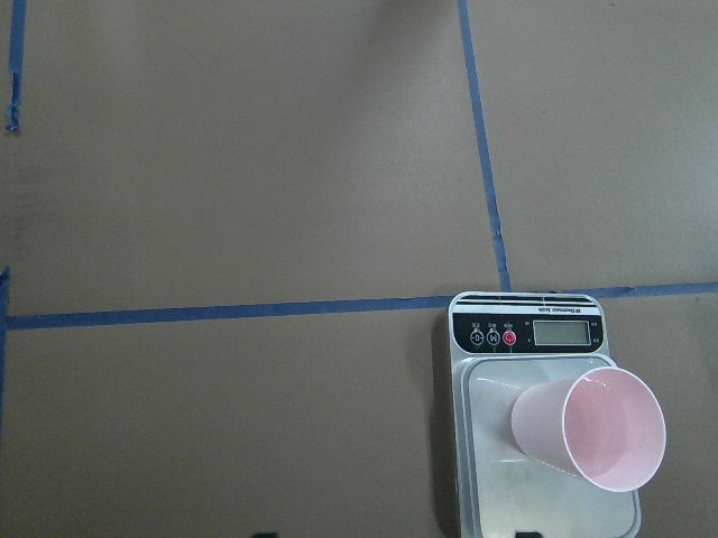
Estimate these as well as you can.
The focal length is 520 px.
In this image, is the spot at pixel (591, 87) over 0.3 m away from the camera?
yes
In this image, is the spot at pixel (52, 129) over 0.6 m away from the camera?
no
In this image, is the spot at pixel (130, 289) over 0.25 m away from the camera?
yes
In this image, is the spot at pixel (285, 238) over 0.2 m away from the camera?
yes
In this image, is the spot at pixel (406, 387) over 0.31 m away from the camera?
yes
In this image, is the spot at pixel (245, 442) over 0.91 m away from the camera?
no
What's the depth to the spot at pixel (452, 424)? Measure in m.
about 0.414 m
